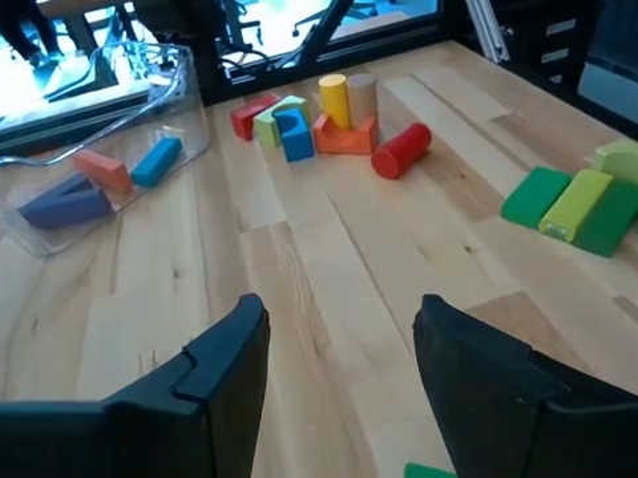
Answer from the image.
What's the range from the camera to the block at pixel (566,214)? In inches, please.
12.3 inches
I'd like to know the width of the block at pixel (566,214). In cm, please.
2.3 centimetres
